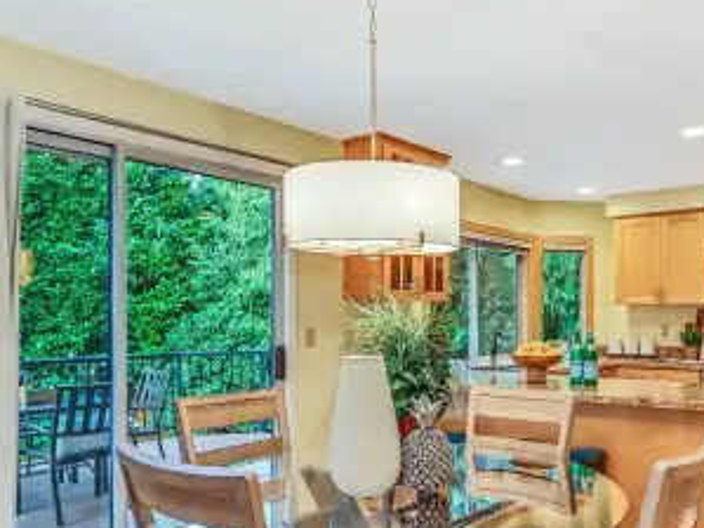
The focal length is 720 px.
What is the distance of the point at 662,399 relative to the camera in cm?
305

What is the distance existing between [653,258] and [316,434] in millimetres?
3289

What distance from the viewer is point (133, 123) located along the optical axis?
3.31 m

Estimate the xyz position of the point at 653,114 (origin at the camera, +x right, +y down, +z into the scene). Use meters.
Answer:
(1.54, -0.76, 3.54)

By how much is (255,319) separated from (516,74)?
6.37 feet

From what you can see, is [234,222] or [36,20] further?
[234,222]

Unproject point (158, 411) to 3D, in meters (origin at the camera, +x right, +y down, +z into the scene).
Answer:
(-1.16, 0.93, 4.59)

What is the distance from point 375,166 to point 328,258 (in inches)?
83.0

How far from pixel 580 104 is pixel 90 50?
214 centimetres

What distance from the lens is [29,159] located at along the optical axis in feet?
11.2

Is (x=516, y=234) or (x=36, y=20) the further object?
(x=516, y=234)

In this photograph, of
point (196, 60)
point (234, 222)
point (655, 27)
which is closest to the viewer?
point (655, 27)

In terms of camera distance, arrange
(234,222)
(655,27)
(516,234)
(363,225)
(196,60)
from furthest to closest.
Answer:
(516,234)
(234,222)
(196,60)
(655,27)
(363,225)

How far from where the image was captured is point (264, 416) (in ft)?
9.05

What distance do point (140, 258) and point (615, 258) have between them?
3.82 metres

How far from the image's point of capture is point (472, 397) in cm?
279

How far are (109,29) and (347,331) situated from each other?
2.05 m

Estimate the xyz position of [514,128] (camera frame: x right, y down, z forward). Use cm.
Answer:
(91, -73, 391)

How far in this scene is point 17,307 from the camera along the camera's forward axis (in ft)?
9.19

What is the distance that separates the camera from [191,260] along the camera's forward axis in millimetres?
4297

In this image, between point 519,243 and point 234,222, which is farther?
point 519,243

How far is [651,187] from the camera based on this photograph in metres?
5.46

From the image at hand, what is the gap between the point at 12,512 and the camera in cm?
267
